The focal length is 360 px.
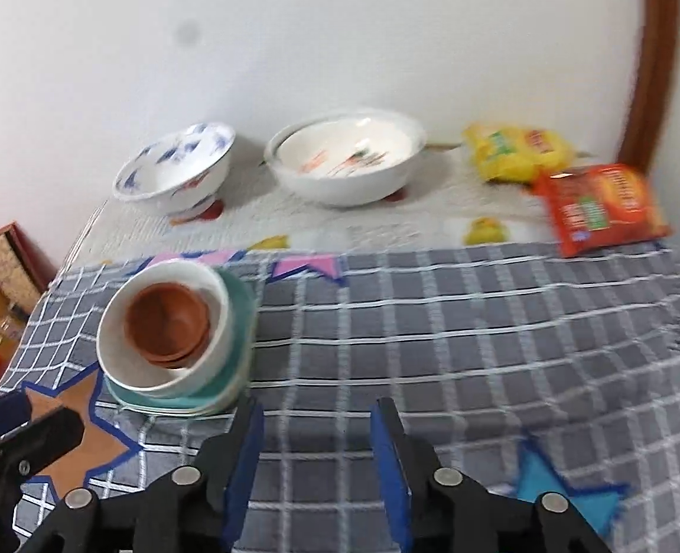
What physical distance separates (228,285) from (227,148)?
207 mm

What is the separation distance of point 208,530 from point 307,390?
231 millimetres

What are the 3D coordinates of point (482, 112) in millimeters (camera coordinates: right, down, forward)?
(226, -264, 506)

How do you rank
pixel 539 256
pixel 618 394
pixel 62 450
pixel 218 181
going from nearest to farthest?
1. pixel 62 450
2. pixel 618 394
3. pixel 539 256
4. pixel 218 181

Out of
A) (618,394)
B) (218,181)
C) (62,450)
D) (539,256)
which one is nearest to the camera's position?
(62,450)

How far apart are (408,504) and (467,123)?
0.573 meters

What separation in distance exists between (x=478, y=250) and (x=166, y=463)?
0.361 meters

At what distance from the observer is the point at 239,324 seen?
11.61 inches

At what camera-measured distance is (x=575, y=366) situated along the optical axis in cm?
26.9

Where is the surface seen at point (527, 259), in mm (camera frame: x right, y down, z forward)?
(200, -22, 353)

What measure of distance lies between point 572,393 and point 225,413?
0.289 meters

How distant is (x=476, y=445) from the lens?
0.786 feet

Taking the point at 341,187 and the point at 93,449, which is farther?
the point at 341,187

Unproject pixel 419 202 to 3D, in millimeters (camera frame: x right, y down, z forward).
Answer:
(99, -93, 441)

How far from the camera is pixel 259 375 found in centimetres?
30.2

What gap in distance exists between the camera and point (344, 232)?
404 millimetres

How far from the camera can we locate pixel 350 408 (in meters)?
0.269

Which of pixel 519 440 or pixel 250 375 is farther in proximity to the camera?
pixel 250 375

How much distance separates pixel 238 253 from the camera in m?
0.392

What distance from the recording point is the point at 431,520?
64 mm

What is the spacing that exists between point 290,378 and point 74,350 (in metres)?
0.245

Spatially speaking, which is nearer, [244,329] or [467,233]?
[244,329]

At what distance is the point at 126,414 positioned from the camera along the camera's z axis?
0.883 feet
